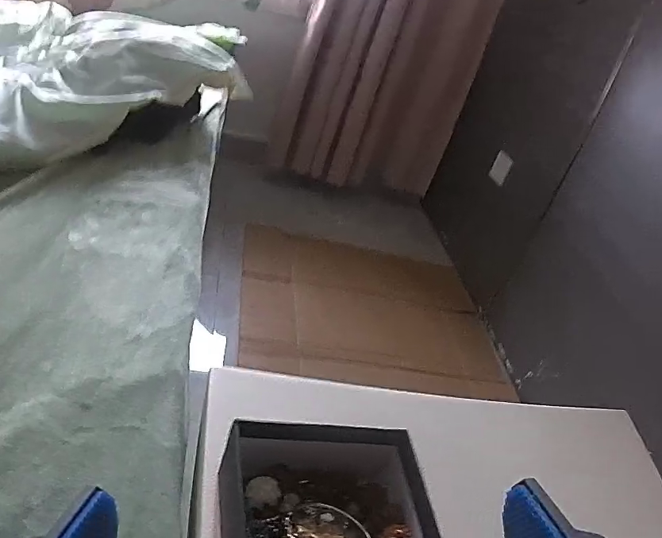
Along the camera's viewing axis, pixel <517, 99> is 135 cm out.
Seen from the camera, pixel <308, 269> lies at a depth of 132 cm.
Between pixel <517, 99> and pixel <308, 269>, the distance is 82 cm.
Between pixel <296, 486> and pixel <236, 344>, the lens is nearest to pixel <296, 486>.
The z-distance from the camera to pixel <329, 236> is 149 cm.
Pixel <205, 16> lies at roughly 143 cm from the camera.
